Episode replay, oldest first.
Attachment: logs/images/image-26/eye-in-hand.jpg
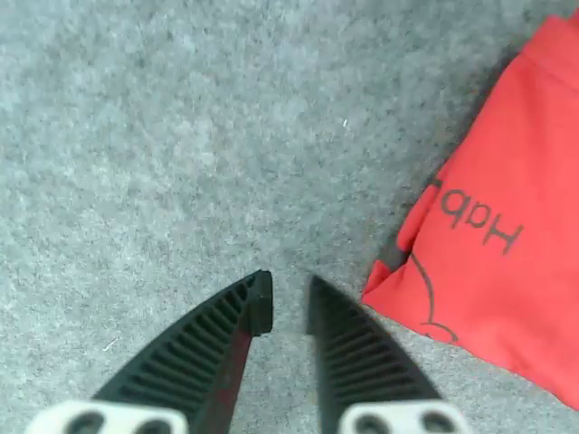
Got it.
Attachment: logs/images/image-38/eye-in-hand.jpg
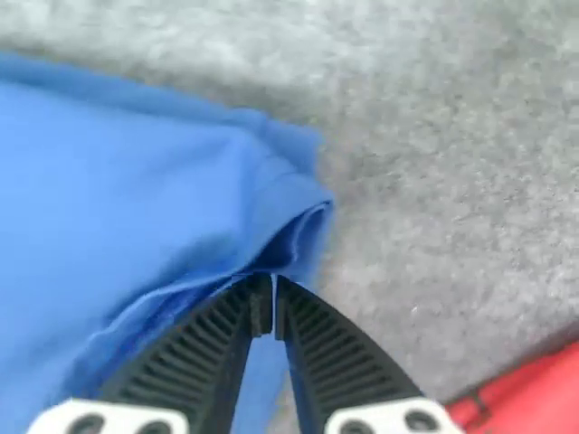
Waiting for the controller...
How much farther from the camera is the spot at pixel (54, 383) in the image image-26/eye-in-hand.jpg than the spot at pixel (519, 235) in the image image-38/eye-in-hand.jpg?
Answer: 3.6 inches
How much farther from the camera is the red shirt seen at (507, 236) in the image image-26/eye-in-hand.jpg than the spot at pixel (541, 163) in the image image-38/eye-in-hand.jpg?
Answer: 1.7 inches
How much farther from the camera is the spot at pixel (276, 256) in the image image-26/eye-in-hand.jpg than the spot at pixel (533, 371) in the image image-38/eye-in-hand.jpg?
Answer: 2.0 inches
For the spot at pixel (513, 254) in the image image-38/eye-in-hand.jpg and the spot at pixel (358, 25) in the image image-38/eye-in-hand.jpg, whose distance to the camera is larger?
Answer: The spot at pixel (513, 254) in the image image-38/eye-in-hand.jpg
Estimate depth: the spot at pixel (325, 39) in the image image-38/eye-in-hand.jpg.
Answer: 5.4 inches
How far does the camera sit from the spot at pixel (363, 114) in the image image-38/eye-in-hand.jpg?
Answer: 5.8 inches
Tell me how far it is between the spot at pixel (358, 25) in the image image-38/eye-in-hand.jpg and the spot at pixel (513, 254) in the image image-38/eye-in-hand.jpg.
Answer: 4.2 inches
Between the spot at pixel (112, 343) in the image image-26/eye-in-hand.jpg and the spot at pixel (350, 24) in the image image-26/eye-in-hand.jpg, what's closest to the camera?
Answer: The spot at pixel (350, 24) in the image image-26/eye-in-hand.jpg
